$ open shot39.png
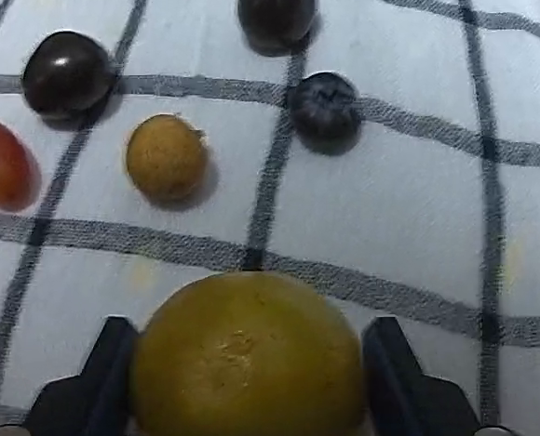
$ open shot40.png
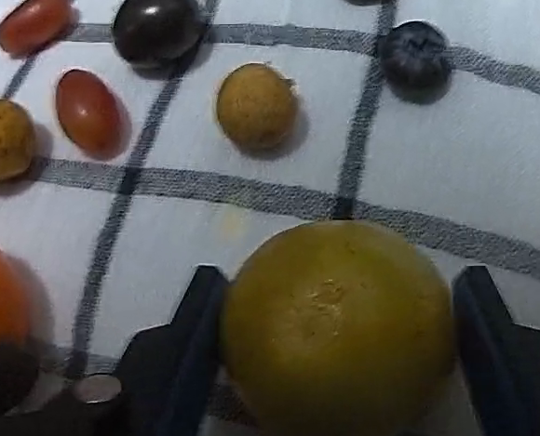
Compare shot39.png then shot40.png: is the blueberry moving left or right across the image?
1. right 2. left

1. right

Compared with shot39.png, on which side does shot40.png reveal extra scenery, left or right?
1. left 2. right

1. left

